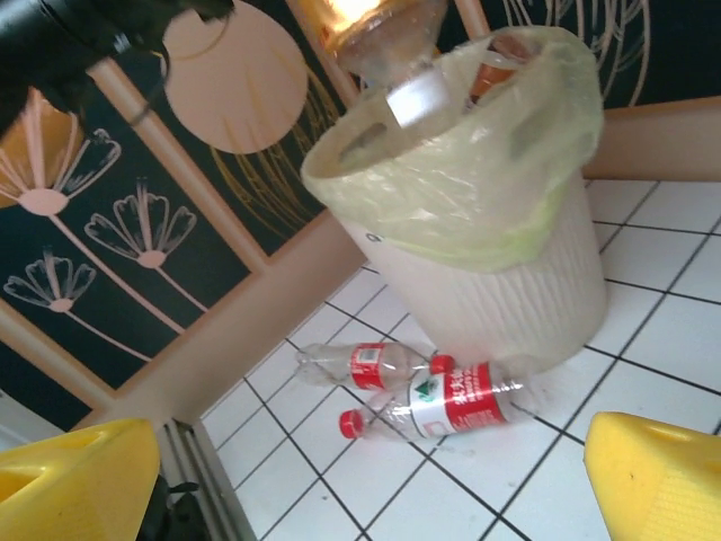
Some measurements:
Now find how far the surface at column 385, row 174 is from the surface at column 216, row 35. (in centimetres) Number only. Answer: 57.2
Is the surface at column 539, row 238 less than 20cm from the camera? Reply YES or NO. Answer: NO.
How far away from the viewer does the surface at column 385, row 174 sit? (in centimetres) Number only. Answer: 33.8
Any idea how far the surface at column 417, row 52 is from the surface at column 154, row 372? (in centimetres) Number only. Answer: 74.4
